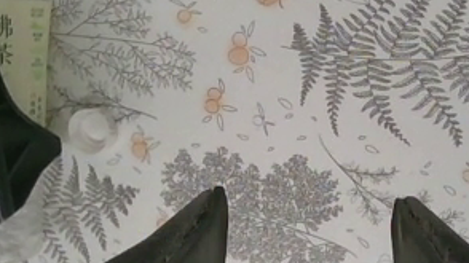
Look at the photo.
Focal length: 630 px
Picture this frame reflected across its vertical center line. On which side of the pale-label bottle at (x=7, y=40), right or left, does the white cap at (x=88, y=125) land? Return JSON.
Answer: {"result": "left"}
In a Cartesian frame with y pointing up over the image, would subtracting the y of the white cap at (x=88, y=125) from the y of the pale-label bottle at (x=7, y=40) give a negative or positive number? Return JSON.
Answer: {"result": "positive"}
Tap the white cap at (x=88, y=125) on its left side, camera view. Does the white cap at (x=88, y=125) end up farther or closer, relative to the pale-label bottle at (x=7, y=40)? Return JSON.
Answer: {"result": "farther"}
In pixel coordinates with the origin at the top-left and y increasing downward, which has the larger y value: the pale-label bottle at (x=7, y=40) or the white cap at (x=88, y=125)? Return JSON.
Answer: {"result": "the white cap"}
